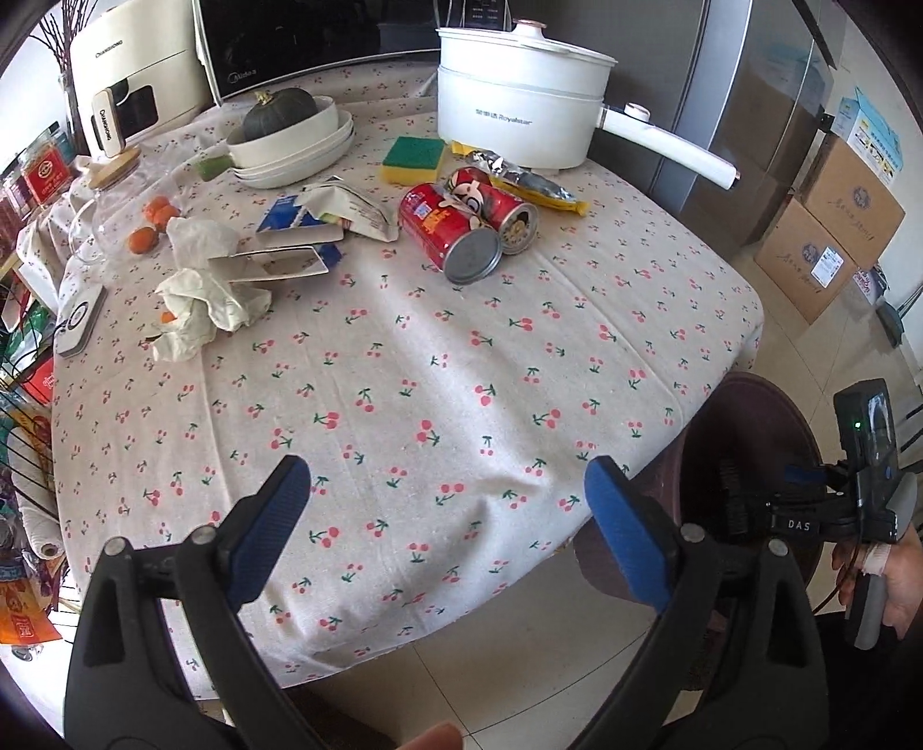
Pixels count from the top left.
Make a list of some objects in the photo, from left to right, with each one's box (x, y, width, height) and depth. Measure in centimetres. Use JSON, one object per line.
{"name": "crumpled white tissue", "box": [152, 217, 119, 145], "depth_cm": 21.2}
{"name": "white bowl", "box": [227, 96, 111, 72], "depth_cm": 31.5}
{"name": "white bowl", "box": [232, 110, 120, 68], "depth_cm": 37.3}
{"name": "white bowl", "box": [239, 132, 116, 57], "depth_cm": 34.9}
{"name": "dark green pumpkin", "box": [242, 88, 76, 53], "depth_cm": 30.7}
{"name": "yellow green sponge", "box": [380, 136, 65, 50], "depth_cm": 33.6}
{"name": "red soda can", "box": [399, 183, 103, 102], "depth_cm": 23.2}
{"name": "white electric pot", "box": [438, 20, 300, 169], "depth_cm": 30.0}
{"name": "red soda can", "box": [447, 166, 91, 88], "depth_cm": 26.8}
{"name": "yellow silver snack wrapper", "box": [466, 149, 124, 67], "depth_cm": 30.4}

